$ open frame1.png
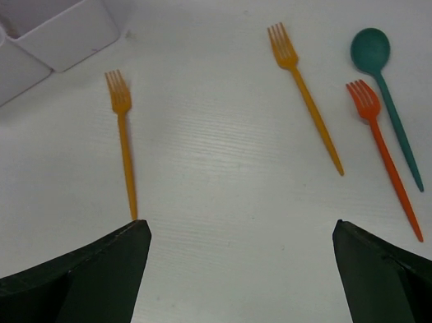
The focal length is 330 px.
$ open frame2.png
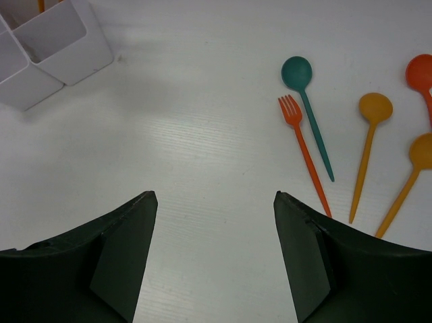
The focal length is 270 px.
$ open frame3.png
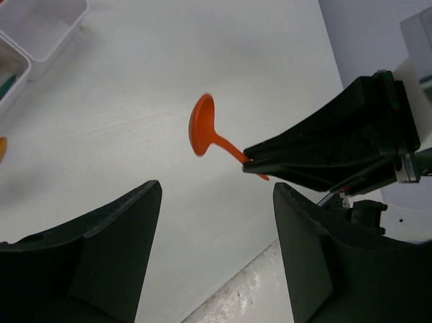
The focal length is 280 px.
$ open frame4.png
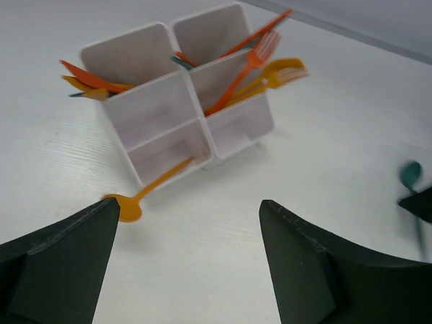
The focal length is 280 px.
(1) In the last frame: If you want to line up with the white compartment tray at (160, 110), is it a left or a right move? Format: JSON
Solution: {"answer": "left"}
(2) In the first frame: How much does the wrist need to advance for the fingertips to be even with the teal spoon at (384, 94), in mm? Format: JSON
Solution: {"answer_mm": 206}
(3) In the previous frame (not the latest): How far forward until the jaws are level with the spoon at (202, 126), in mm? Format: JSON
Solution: {"answer_mm": 50}
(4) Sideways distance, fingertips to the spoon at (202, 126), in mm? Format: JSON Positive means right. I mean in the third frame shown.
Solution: {"right_mm": -11}
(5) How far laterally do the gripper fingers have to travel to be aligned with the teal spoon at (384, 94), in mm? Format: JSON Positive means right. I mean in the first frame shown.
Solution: {"right_mm": 149}
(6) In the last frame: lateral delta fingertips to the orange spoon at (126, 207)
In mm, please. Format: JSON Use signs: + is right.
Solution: {"right_mm": -63}
